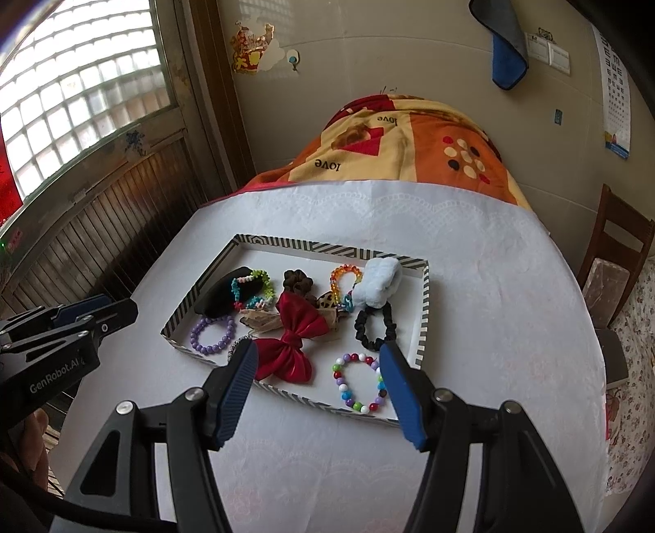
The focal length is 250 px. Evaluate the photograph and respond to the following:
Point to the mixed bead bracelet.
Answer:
(360, 383)

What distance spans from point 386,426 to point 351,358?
90mm

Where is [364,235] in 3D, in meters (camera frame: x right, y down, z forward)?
(0.079, -0.072, 0.401)

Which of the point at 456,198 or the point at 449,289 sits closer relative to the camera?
the point at 449,289

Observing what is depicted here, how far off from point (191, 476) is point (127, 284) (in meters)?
0.624

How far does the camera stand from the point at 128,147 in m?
0.397

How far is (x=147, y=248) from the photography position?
54.0cm

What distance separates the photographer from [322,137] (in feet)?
1.900

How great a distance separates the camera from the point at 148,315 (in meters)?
0.369

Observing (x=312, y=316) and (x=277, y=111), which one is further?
(x=277, y=111)

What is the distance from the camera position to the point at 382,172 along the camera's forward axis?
1.437 ft

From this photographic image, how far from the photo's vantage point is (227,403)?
0.249 feet

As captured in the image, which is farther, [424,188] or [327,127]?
[327,127]

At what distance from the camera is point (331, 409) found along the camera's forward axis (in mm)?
224

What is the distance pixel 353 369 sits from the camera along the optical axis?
0.276 meters

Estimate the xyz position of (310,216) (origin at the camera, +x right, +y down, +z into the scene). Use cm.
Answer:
(-1.1, -11.5, 44.2)

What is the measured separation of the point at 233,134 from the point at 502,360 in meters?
0.904

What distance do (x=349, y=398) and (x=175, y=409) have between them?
218 millimetres
